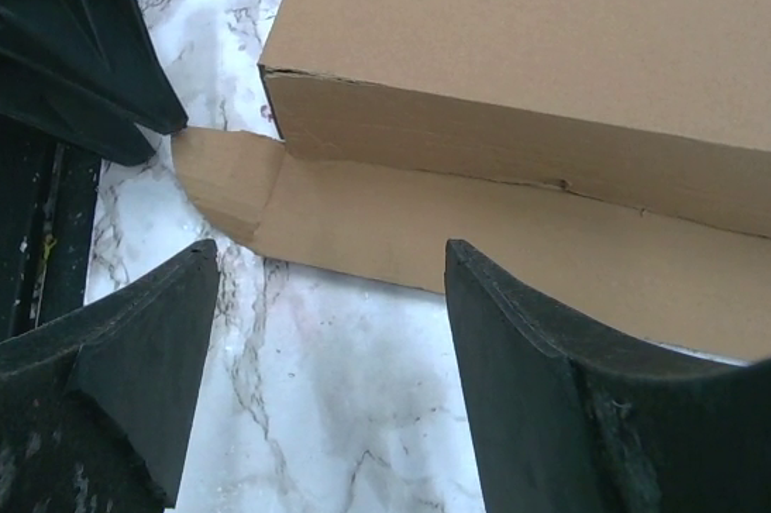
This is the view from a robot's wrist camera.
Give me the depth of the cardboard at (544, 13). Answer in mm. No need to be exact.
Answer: 215
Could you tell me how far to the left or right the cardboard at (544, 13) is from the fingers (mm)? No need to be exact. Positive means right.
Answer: 83
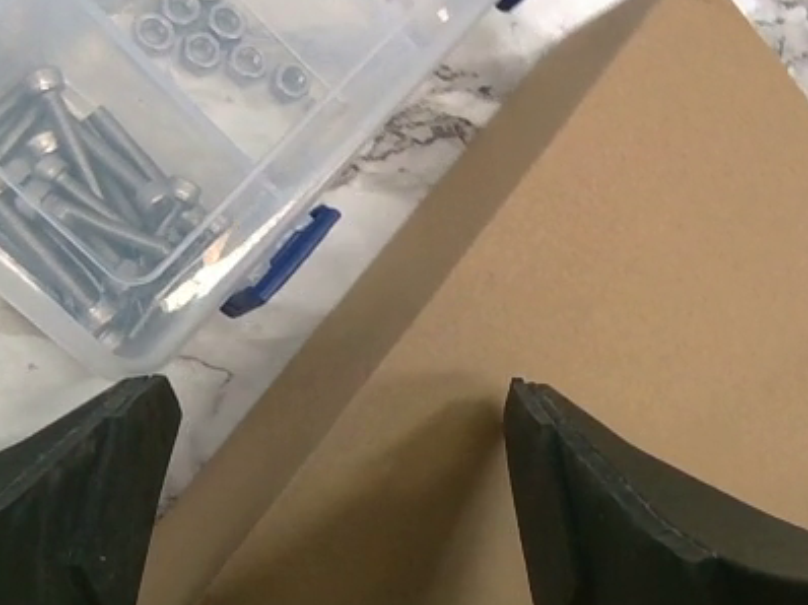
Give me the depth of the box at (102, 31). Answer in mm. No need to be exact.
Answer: 191
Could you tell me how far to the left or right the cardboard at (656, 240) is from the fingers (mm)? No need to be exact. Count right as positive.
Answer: 70
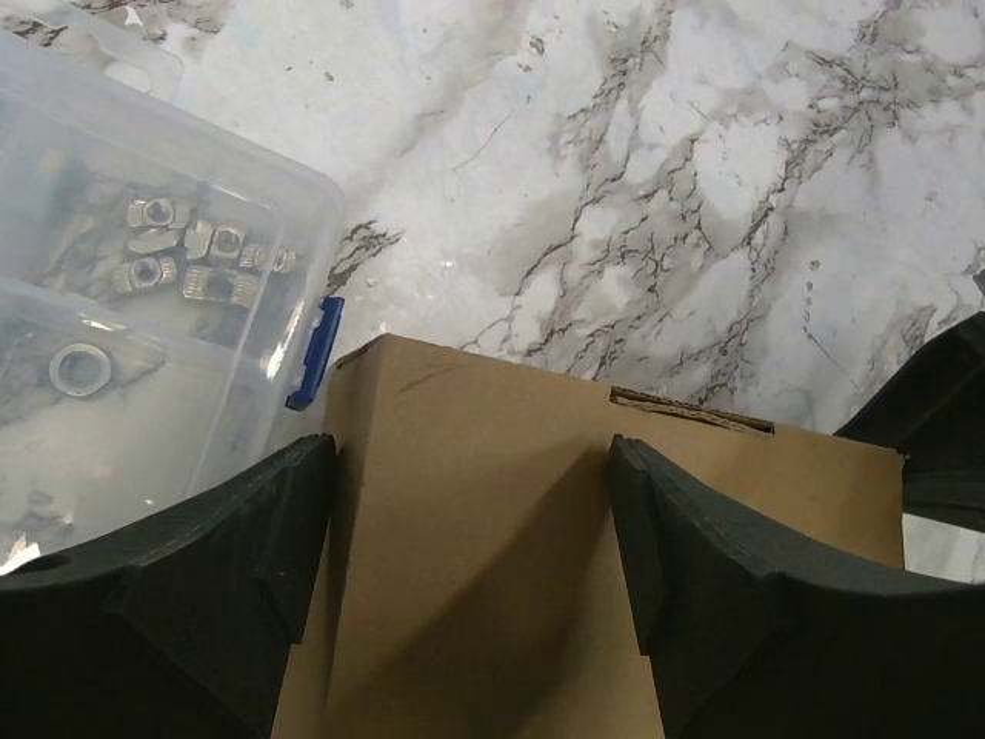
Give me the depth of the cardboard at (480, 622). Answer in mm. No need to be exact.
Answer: 135
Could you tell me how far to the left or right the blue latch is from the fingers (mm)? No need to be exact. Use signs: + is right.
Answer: -45
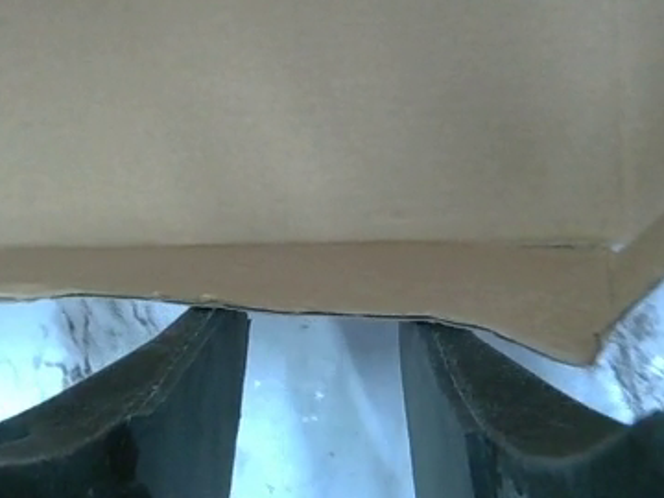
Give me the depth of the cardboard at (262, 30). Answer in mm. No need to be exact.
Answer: 189
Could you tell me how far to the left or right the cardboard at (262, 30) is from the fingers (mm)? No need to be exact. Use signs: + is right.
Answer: -16
